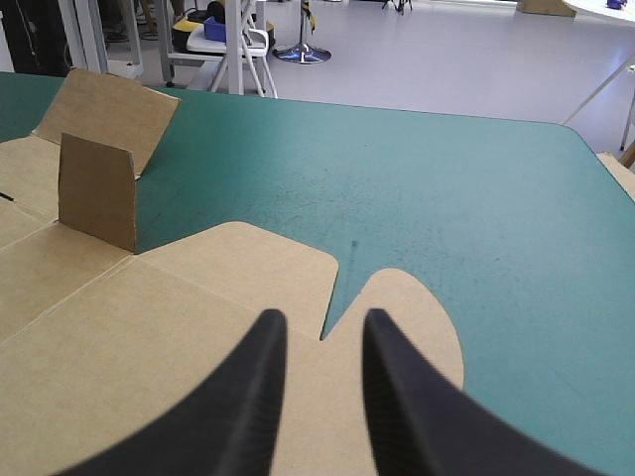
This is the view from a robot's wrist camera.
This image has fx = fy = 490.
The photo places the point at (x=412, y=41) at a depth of 3.40m.
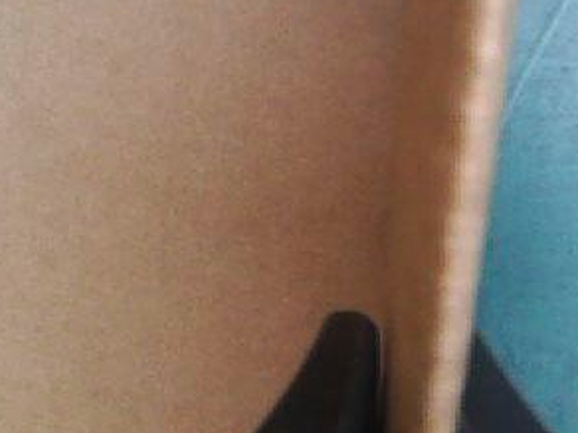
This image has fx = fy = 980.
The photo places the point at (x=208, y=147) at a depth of 0.18m.
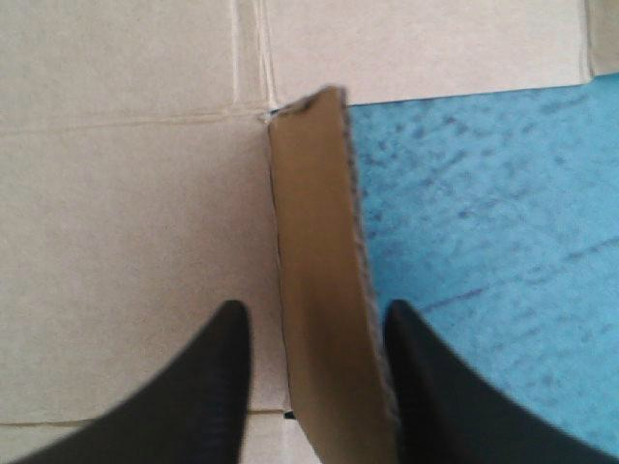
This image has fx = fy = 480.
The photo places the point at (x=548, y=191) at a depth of 0.16m.
